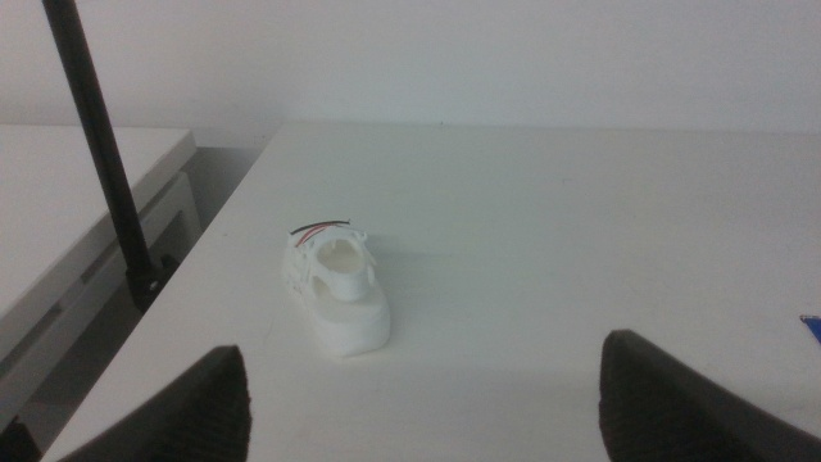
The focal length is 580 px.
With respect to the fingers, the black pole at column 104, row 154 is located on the left.
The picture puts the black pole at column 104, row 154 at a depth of 42.8 cm.
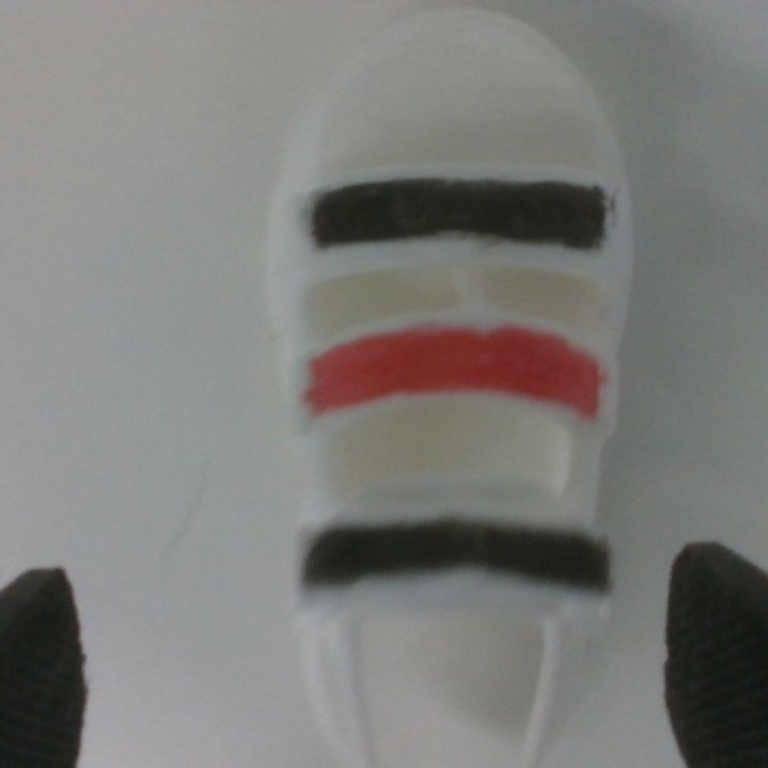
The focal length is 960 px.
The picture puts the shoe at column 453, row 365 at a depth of 11.5 cm.
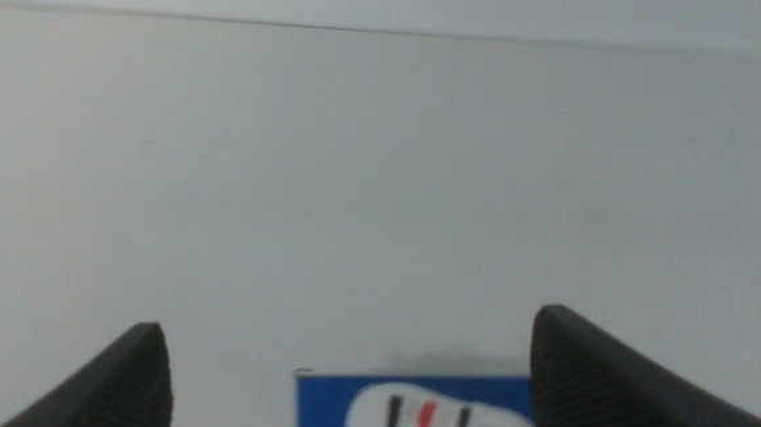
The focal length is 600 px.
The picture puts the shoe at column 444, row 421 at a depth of 40.3 cm.
